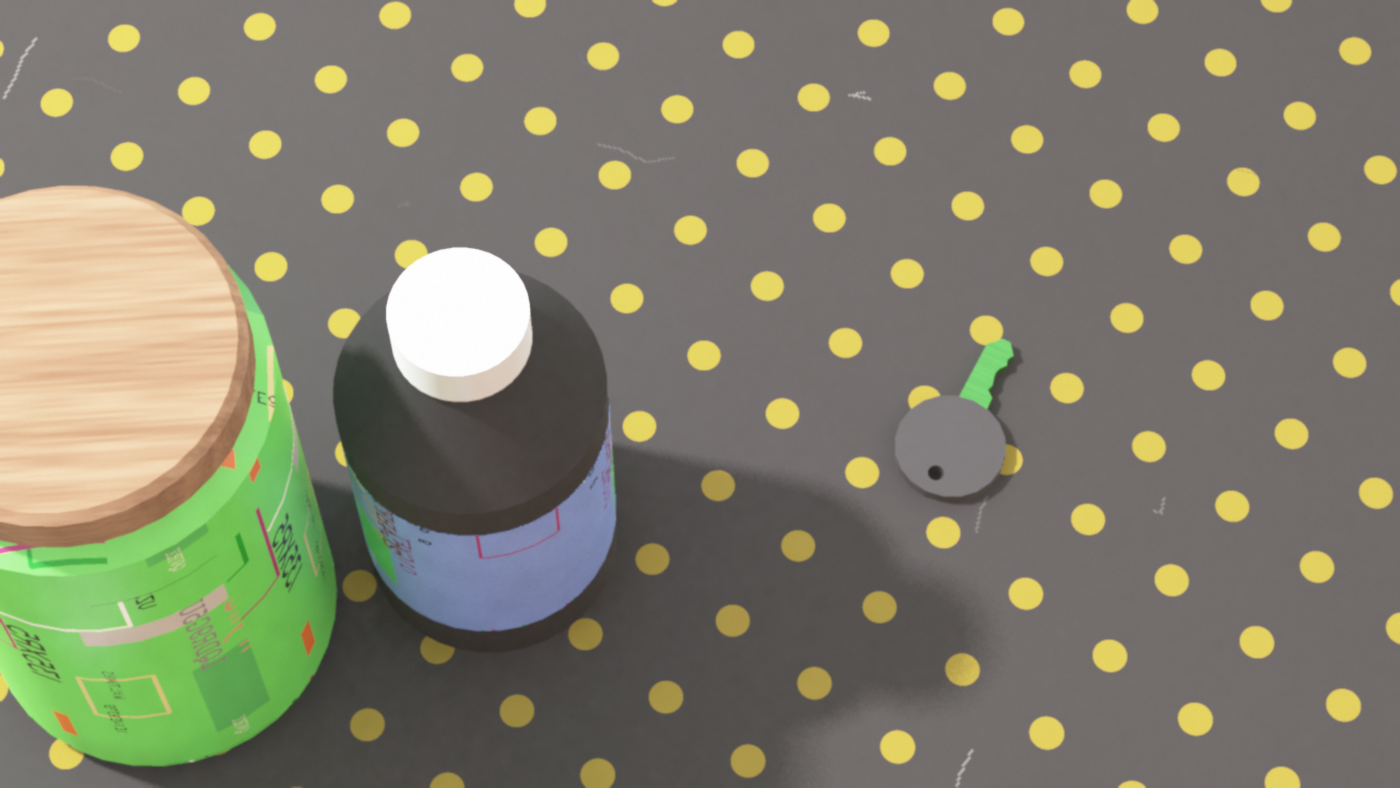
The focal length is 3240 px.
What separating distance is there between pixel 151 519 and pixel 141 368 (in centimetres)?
3.1

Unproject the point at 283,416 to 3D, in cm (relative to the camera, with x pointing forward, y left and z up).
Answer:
(68.6, 8.8, -0.5)

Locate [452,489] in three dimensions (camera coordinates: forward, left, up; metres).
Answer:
(0.702, 0.054, -0.021)

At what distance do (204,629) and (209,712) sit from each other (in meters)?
0.046

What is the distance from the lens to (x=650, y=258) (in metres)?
0.829

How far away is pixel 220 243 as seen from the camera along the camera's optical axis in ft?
2.726

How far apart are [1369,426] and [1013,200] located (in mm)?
107

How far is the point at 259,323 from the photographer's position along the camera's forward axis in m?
0.679

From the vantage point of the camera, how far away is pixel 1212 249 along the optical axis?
2.721 ft

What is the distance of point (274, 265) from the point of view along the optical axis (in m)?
0.828

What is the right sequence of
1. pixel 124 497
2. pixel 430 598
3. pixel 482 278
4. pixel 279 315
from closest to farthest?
pixel 124 497 < pixel 482 278 < pixel 430 598 < pixel 279 315

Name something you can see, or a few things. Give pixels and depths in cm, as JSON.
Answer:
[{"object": "bottle", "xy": [479, 452], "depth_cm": 69.8}, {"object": "key", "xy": [955, 436], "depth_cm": 80.3}]

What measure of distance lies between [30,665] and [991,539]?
235mm

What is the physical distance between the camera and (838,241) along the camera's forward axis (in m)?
0.831

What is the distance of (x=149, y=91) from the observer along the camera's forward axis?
85.0 centimetres

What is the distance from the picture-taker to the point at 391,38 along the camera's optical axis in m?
0.857

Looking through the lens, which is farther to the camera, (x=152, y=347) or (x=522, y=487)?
(x=522, y=487)

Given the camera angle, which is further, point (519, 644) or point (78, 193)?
point (519, 644)
